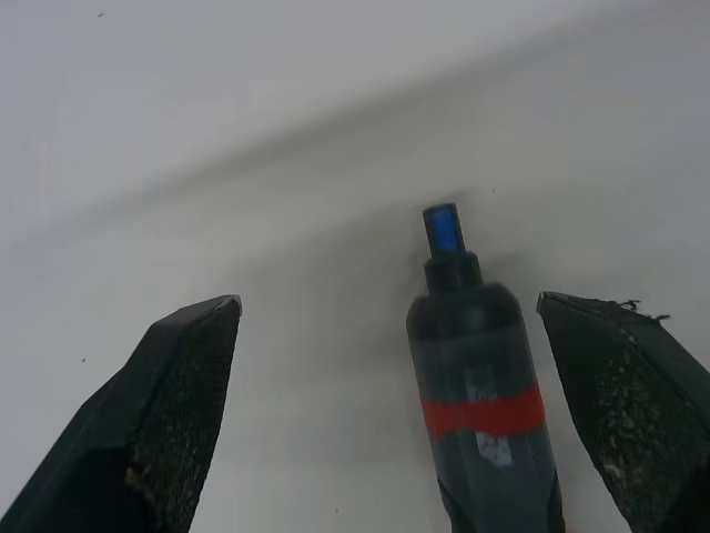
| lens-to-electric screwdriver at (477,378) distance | 5 in |
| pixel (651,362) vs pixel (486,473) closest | pixel (651,362) |
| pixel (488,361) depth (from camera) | 5 in |
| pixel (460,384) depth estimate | 5 in |
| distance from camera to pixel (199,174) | 7 in |
